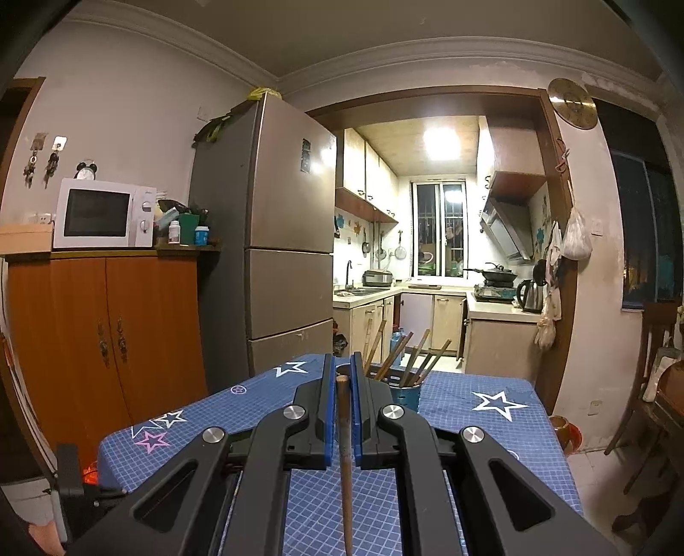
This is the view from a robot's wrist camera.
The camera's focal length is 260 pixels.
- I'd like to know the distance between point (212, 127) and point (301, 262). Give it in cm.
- Approximately 88.1 centimeters
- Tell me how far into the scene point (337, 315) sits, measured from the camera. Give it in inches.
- Approximately 73.0 inches
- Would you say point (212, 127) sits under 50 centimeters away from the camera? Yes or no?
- No
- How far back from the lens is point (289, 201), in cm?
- Approximately 106.5 centimeters
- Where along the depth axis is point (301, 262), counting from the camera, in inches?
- Approximately 45.7 inches
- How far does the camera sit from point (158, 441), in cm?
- Approximately 34.1 centimeters
